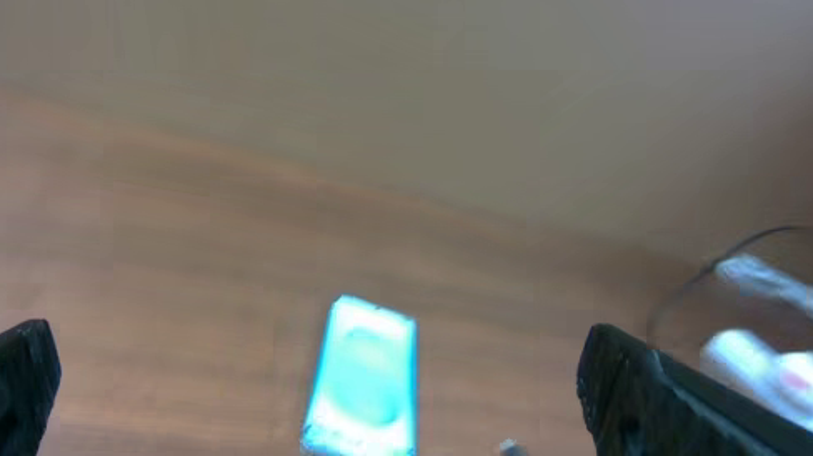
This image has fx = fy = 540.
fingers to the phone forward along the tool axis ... 18 cm
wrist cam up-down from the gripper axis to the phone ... down: 24 cm
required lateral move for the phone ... right
